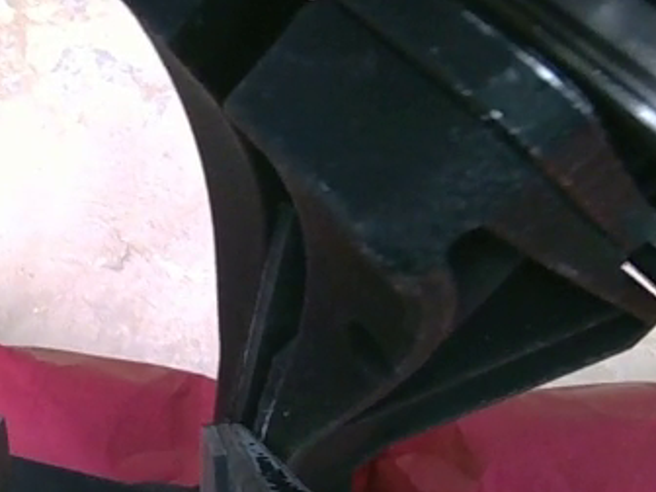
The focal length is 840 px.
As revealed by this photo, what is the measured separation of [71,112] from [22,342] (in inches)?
3.87

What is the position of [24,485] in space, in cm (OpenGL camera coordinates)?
(-6.2, -4.9, -16.2)

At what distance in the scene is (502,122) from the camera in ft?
0.21

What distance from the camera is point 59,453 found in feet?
0.62

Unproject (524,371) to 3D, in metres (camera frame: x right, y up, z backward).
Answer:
(0.028, -0.019, -0.134)

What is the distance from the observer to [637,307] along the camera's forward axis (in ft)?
0.38

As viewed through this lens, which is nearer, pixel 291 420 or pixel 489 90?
pixel 489 90

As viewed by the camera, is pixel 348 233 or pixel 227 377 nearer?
pixel 348 233

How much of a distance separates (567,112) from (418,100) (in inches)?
0.40

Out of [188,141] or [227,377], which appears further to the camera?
[188,141]

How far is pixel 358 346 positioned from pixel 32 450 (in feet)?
0.37

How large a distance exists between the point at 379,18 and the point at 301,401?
0.07 metres

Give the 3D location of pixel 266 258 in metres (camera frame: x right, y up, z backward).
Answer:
(-0.009, -0.002, -0.115)

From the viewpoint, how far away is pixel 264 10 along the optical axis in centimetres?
8.0

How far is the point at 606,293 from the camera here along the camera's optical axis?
0.10 m

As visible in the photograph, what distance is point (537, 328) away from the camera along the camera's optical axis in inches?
5.02

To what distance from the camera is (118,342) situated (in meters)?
0.28

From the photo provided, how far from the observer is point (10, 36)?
336mm

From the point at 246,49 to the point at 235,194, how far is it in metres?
0.03

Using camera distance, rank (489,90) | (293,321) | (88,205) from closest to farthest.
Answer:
(489,90) < (293,321) < (88,205)

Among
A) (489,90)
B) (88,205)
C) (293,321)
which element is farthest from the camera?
(88,205)

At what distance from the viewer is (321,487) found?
14.5 cm
